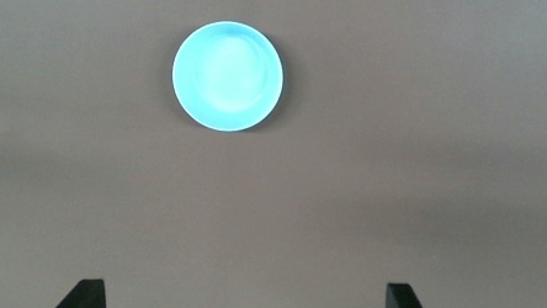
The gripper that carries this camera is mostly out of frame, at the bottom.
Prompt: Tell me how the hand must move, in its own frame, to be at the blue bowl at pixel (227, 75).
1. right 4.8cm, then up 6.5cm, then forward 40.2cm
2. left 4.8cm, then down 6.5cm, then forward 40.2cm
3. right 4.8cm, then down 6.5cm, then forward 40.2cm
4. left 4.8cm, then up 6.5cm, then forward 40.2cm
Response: 4. left 4.8cm, then up 6.5cm, then forward 40.2cm

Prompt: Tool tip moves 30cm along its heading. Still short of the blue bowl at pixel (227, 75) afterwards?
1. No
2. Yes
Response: 2. Yes

